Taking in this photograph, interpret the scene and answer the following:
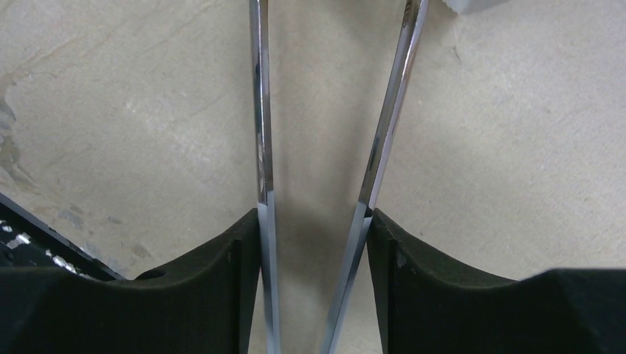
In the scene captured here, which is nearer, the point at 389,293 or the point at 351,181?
the point at 389,293

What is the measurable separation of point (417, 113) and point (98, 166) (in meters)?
0.149

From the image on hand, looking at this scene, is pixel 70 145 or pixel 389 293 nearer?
pixel 389 293

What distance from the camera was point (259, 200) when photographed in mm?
150

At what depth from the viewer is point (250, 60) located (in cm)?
13.7

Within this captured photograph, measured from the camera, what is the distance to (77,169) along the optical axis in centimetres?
14.8

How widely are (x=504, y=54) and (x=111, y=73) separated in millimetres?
171

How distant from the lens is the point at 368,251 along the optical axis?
14.0 cm

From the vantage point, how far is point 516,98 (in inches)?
5.47

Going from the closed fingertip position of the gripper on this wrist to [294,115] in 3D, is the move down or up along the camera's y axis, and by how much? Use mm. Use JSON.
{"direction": "up", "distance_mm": 45}

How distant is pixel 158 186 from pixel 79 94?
53 mm

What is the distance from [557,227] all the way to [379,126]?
101 millimetres

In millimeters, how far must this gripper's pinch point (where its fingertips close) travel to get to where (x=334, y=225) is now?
11

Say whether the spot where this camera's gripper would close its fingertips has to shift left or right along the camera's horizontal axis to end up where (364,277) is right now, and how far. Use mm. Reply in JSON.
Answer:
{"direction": "right", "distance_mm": 24}

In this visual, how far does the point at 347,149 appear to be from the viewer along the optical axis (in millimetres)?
145

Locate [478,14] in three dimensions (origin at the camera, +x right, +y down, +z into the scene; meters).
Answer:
(0.067, -0.070, 0.132)

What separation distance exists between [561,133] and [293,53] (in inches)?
4.93

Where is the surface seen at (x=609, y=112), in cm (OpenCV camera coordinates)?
(12.9, -3.1, 14.0)

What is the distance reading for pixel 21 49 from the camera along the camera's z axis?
13.6 centimetres

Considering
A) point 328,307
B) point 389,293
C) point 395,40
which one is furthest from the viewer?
point 328,307

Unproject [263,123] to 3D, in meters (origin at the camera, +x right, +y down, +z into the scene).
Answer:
(-0.024, -0.026, 0.142)

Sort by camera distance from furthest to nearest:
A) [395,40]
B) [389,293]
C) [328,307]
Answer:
[328,307] > [395,40] > [389,293]

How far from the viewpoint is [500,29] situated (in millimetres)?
133

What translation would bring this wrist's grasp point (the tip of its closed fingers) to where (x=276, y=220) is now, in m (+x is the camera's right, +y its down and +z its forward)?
(-0.019, 0.003, 0.003)

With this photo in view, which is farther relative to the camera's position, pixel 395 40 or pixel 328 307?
pixel 328 307

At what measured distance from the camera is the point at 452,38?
0.439 ft

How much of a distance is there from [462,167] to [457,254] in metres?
0.043
